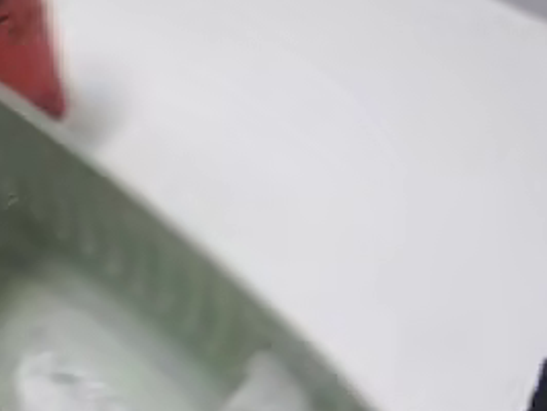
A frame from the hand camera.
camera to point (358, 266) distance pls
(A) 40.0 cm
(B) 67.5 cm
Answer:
A
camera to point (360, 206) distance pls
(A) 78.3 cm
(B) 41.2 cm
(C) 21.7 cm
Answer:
B
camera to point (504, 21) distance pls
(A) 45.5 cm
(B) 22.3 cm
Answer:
A
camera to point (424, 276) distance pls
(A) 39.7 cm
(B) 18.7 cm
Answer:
A
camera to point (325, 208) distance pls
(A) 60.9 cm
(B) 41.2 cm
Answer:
B
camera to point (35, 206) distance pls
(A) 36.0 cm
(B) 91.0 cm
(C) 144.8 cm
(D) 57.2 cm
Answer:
A
